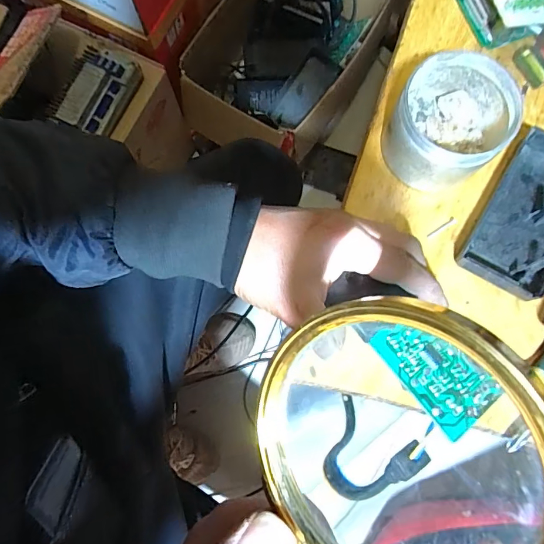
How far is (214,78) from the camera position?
83.8 centimetres

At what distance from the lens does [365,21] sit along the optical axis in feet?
2.69

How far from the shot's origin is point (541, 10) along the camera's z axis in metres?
0.33

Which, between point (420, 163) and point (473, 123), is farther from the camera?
point (473, 123)

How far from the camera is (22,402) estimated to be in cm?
33.9

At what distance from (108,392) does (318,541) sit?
12.31 inches

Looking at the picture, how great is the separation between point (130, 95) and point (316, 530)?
0.64 metres

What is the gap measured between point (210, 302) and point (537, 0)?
1.323 feet

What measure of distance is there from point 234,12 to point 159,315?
2.173ft

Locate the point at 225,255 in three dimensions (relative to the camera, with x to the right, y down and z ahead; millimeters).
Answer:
(-29, -11, 262)

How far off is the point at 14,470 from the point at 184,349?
0.19m

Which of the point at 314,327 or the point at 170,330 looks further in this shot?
the point at 170,330

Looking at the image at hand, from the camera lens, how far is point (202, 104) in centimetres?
71.8

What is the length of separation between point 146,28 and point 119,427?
0.59 meters

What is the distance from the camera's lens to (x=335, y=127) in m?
0.93

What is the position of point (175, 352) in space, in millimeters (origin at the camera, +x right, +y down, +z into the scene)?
(-104, 87, 452)

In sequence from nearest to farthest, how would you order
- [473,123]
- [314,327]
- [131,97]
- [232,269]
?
[314,327] → [232,269] → [473,123] → [131,97]

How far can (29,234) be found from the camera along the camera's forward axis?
0.25m

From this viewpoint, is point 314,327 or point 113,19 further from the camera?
point 113,19

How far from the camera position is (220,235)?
258 millimetres

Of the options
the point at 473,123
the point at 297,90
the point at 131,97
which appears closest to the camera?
the point at 473,123

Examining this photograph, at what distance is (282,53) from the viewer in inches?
31.46

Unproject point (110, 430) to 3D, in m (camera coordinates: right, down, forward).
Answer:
(-0.150, 0.148, 0.388)
